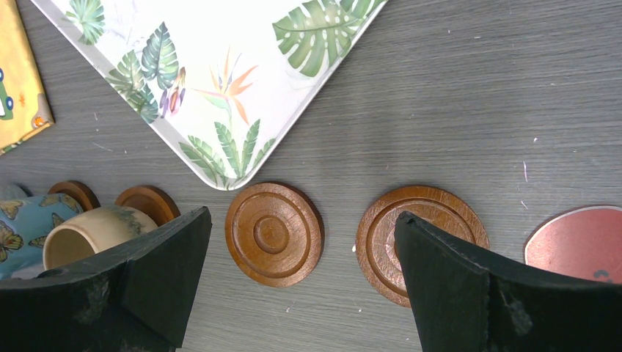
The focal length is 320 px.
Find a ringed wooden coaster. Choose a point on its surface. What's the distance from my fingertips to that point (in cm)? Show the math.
Where the fingertips would meet: at (300, 218), depth ≈ 14.9 cm
Ringed wooden coaster: at (273, 224), depth ≈ 32.3 cm
Ahead = object depth - fingertip depth = 32.3 - 14.9 = 17.4 cm
Right of the fingertips ≈ -3.1 cm
Down from the fingertips ≈ 2.7 cm
Total distance = √(ahead² + right² + down²) = √(17.4² + (-3.1)² + 2.7²) = 17.9 cm
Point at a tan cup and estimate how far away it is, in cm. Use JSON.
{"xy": [113, 224], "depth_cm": 31.4}
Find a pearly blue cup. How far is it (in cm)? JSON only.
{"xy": [33, 214], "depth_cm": 36.9}
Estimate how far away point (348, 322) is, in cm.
31.4
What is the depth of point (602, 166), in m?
0.227
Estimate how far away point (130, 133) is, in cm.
39.1
